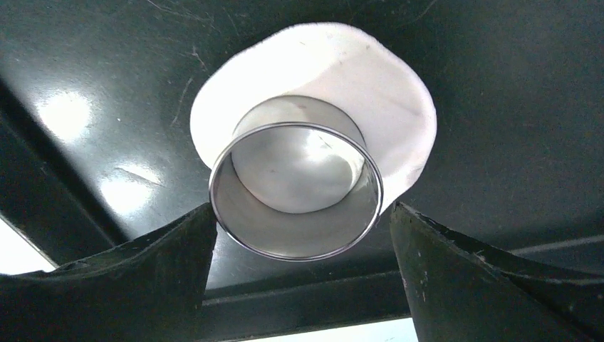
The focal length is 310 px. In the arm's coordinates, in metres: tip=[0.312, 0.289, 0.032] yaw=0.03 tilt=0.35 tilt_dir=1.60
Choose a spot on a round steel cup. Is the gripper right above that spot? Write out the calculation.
Round steel cup: pixel (295, 235)
Spot straight below the gripper: (303, 200)
Gap right in the image ≈ -0.004 m
Gap up in the image ≈ -0.011 m
Image right, in the arm's axes = (cos(yaw), sin(yaw)) = (cos(0.03), sin(0.03)) = (1.000, 0.030)
Image up, in the arm's axes = (-sin(yaw), cos(yaw)) = (-0.030, 1.000)
Move = gap right × image right + gap up × image up = -0.004 × (1.000, 0.030) + (-0.011) × (-0.030, 1.000) = (-0.004, -0.011) m
New position = tip + move = (0.312, 0.289) + (-0.004, -0.011) = (0.308, 0.278) m
Length of the move = √((-0.004)² + (-0.011)²) = 0.012 m
Lined up (within 0.02 m)? 0.012 < 0.02, so yes
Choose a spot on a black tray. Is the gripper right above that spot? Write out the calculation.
Black tray: pixel (498, 106)
Spot straight below the gripper: (303, 200)
Gap right in the image ≈ 0.089 m
Gap up in the image ≈ 0.045 m
Image right, in the arm's axes = (cos(yaw), sin(yaw)) = (cos(0.03), sin(0.03)) = (1.000, 0.030)
Image up, in the arm's axes = (-sin(yaw), cos(yaw)) = (-0.030, 1.000)
Move = gap right × image right + gap up × image up = 0.089 × (1.000, 0.030) + 0.045 × (-0.030, 1.000) = (0.088, 0.048) m
New position = tip + move = (0.312, 0.289) + (0.088, 0.048) = (0.400, 0.337) m
Length of the move = √(0.088² + 0.048²) = 0.100 m
Lined up (within 0.02 m)? 0.100 ≥ 0.02, so no
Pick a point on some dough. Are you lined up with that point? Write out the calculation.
Dough: pixel (399, 106)
Spot straight below the gripper: (303, 200)
Gap right in the image ≈ 0.040 m
Gap up in the image ≈ 0.049 m
Image right, in the arm's axes = (cos(yaw), sin(yaw)) = (cos(0.03), sin(0.03)) = (1.000, 0.030)
Image up, in the arm's axes = (-sin(yaw), cos(yaw)) = (-0.030, 1.000)
Move = gap right × image right + gap up × image up = 0.040 × (1.000, 0.030) + 0.049 × (-0.030, 1.000) = (0.039, 0.050) m
New position = tip + move = (0.312, 0.289) + (0.039, 0.050) = (0.351, 0.339) m
Length of the move = √(0.039² + 0.050²) = 0.063 m
Lined up (within 0.02 m)? 0.063 ≥ 0.02, so no
